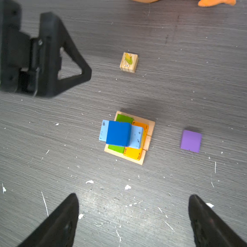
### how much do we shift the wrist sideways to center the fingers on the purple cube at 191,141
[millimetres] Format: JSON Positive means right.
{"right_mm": 98}

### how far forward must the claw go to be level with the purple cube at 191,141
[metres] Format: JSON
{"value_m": 0.136}

